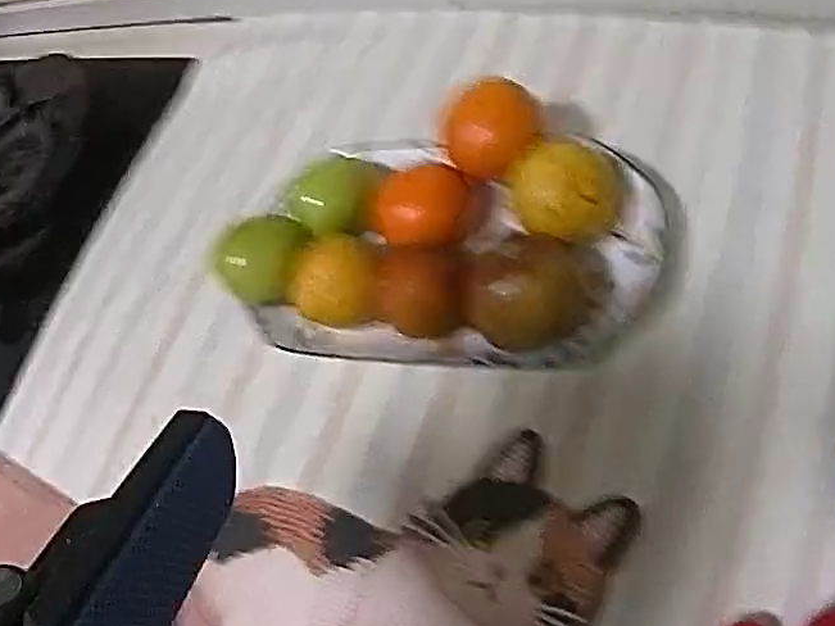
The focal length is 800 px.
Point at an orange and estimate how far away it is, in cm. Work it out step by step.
Location: (494, 118)
Edges: (453, 161), (525, 90)
Span in the image = √((525 − 453)² + (161 − 90)²) = 101 px
True span ≈ 6.0 cm
Depth = focal length × true span / span in the image = 800 × 6.0 / 101 = 47.5 cm
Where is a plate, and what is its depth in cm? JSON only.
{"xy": [638, 245], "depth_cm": 45.4}
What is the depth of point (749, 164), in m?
0.49
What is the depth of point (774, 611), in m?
0.34
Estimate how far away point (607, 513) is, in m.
0.39
